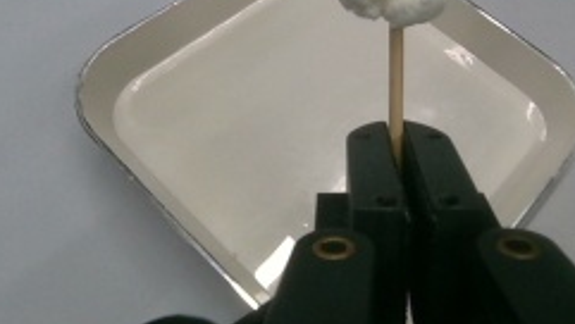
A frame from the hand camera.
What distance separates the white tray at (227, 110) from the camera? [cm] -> 20.4
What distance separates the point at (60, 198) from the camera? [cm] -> 18.6
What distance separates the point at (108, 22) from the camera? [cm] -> 22.3
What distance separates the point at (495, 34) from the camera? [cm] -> 21.1
